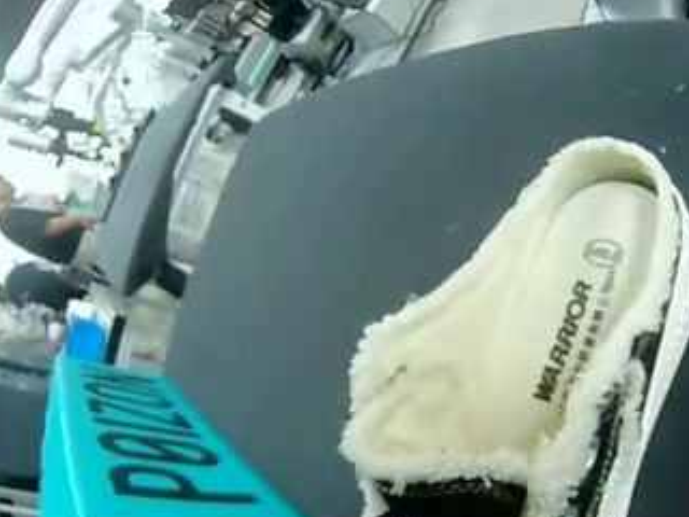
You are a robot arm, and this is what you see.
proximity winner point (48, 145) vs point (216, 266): point (216, 266)
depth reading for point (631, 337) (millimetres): 107
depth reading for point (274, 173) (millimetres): 506
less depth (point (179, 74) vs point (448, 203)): point (448, 203)
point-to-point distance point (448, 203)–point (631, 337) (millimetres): 181
